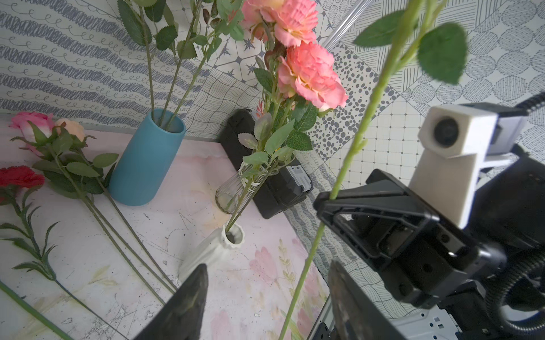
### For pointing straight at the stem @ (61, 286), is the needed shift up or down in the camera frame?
down

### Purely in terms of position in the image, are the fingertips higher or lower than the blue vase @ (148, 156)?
lower

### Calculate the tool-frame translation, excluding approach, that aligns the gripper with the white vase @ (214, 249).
left: 0.099 m, down: 0.200 m

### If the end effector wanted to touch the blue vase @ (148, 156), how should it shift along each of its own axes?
left: 0.229 m, down: 0.062 m, forward: 0.270 m

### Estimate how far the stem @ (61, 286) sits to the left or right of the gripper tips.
left: 0.323 m

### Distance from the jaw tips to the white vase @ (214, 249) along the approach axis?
0.185 m

